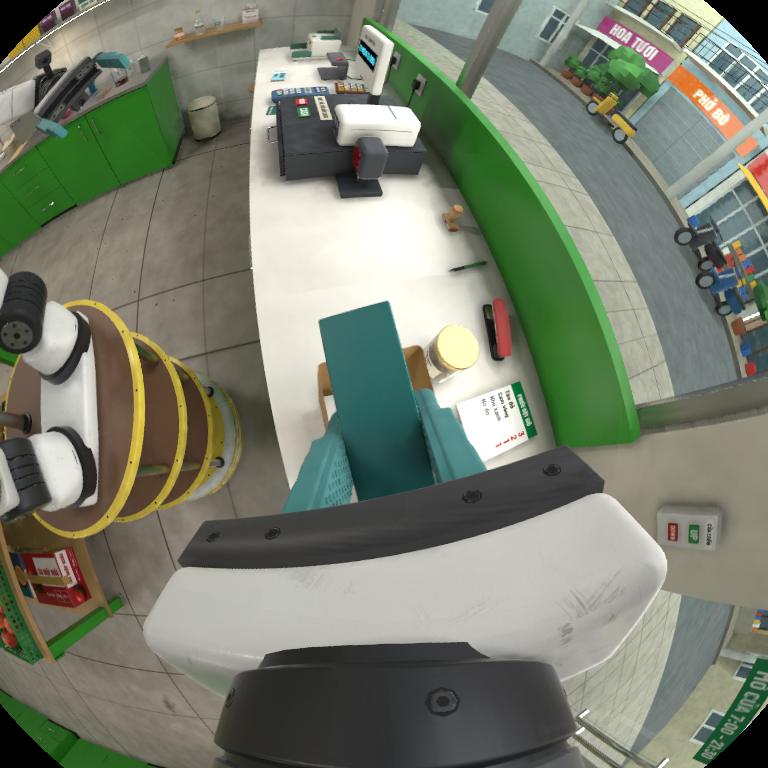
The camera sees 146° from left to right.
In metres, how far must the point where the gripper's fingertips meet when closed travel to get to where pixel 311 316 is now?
0.49

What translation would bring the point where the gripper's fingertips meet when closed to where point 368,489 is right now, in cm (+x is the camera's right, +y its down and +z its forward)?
(-0.8, 3.0, -4.5)

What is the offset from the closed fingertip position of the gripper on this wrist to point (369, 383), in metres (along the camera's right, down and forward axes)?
(-0.008, -0.021, -0.038)

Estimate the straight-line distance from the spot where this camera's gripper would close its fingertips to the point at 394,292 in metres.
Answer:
0.54

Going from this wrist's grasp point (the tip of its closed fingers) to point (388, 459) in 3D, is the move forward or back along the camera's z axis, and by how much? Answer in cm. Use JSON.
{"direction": "back", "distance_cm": 4.4}

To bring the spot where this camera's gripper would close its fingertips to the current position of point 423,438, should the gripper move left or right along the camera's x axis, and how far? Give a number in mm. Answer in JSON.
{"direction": "right", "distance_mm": 18}

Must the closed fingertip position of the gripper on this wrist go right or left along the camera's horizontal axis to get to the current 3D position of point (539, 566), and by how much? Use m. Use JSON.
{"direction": "right", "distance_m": 0.025}

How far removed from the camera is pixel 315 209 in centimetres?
68.2

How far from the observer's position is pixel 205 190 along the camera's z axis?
154.0cm

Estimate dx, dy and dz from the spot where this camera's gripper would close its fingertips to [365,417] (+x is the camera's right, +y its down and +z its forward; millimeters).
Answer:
(-10, -4, -40)

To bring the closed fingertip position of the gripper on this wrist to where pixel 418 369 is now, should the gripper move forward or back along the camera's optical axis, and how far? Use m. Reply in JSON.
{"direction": "forward", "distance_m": 0.232}

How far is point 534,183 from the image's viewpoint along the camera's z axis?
55.2 centimetres

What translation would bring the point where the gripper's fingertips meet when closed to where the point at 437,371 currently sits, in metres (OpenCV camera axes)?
(0.102, -0.045, 0.387)

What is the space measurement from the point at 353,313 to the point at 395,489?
9.1cm

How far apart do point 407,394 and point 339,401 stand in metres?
0.03

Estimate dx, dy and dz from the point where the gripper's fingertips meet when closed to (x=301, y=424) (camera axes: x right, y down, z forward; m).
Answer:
(-0.162, 0.058, 0.385)

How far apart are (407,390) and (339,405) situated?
3.4 centimetres

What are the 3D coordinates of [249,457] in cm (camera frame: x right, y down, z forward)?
(-63.6, 34.8, 130.0)

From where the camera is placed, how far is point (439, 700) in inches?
0.78

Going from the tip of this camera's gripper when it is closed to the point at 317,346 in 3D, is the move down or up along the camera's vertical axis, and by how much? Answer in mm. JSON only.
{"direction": "up", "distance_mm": 98}
